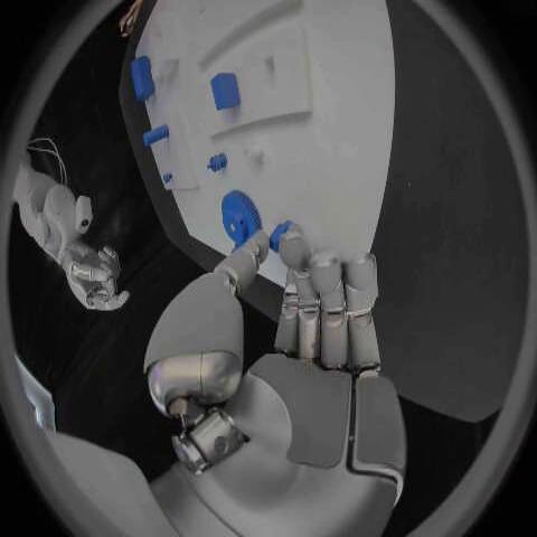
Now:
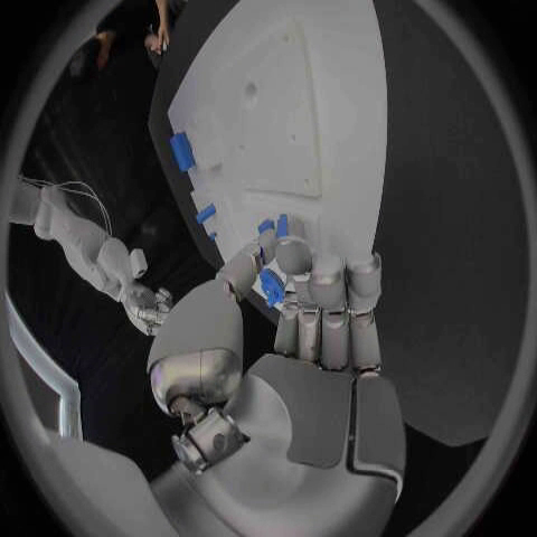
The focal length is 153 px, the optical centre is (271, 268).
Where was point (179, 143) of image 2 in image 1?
[139, 66]
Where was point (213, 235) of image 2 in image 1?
[167, 176]
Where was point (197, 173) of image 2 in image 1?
[156, 104]
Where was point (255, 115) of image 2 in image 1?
out of view
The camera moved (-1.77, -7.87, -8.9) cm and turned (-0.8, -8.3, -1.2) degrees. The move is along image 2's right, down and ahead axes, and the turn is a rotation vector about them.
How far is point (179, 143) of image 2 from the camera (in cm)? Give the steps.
In image 1: (139, 66)
Lens distortion: too large to triangulate
Estimated depth ≈ 20.9 cm
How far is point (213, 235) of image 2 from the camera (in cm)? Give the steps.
In image 1: (167, 176)
Lens distortion: too large to triangulate
Estimated depth ≈ 33.0 cm
